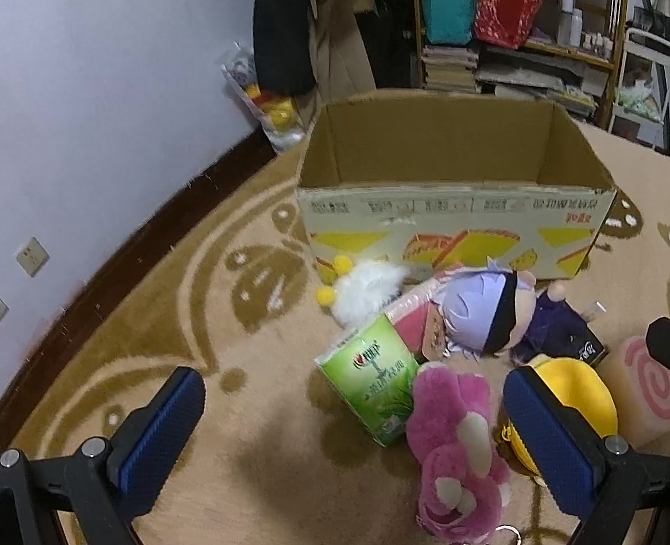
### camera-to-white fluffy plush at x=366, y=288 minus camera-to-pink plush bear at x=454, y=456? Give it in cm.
9.8 cm.

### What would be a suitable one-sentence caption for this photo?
A robot gripper reaches toward plush toys and other items lying in front of an open cardboard box.

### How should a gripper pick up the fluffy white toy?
Gently, around its soft body

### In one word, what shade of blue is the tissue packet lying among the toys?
Green

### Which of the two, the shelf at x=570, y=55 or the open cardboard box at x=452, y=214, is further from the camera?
The shelf.

